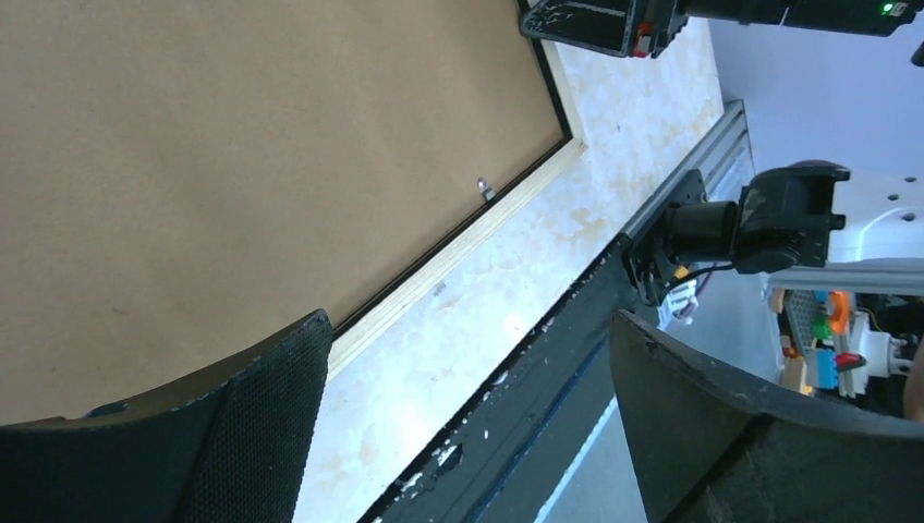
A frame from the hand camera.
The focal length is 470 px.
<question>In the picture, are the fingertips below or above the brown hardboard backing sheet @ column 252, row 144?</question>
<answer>Below.</answer>
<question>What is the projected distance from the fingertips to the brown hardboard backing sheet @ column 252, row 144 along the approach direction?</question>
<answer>9.8 cm.</answer>
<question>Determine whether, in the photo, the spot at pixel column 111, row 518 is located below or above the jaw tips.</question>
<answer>Below.</answer>
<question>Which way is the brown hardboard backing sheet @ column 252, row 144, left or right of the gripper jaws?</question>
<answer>Left.</answer>
